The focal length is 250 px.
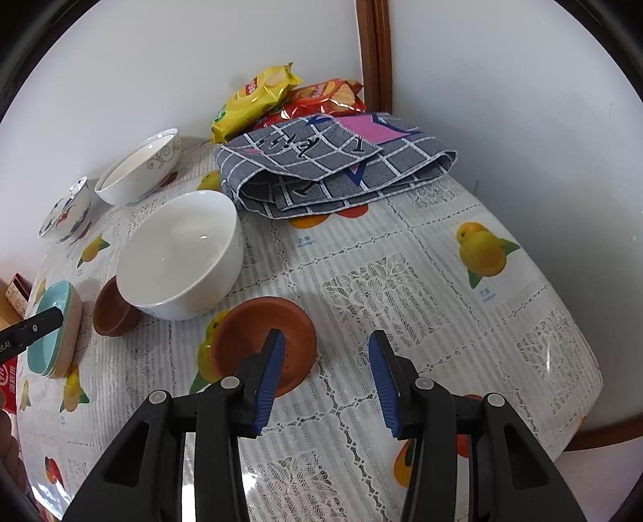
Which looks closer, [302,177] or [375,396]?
[375,396]

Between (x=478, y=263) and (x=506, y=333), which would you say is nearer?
(x=506, y=333)

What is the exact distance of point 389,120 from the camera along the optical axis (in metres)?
0.29

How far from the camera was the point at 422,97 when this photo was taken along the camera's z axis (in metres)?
0.38

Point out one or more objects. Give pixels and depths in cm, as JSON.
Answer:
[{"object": "folded grey checked cloth", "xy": [337, 168], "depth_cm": 24.2}, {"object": "smaller clay bowl", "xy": [239, 335], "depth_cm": 16.2}]

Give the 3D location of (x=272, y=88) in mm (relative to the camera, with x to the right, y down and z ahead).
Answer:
(-85, -291, 303)

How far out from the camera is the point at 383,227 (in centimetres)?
22.9

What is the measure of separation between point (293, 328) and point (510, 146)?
38.4cm

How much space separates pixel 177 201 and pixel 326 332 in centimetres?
18.5

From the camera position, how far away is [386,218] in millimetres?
236

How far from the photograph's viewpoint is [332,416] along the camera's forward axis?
0.469ft

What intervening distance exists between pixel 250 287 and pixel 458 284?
178mm

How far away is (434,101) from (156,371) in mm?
576

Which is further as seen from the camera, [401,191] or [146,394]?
[401,191]

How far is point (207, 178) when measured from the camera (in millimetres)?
312

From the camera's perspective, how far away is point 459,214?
0.760ft

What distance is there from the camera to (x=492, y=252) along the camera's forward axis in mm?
200

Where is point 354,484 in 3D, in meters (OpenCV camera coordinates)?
(0.018, 0.134, 0.114)
